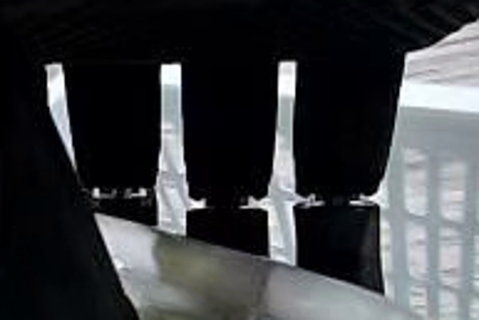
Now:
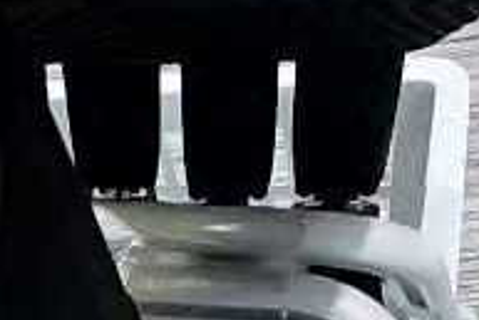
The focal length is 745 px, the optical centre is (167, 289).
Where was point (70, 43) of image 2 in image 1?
on the gripper
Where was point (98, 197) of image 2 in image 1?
on the gripper
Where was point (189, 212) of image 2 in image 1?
moved
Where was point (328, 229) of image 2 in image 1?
moved
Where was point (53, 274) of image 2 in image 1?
on the gripper
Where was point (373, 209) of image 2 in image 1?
moved
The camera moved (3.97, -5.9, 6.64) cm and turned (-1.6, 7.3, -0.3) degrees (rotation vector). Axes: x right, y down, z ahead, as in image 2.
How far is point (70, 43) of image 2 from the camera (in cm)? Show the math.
In image 1: it moves with the camera, so can't triangulate
Estimated depth ≈ 7.4 cm
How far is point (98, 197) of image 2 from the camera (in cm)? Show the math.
In image 1: it moves with the camera, so can't triangulate
Estimated depth ≈ 11.4 cm
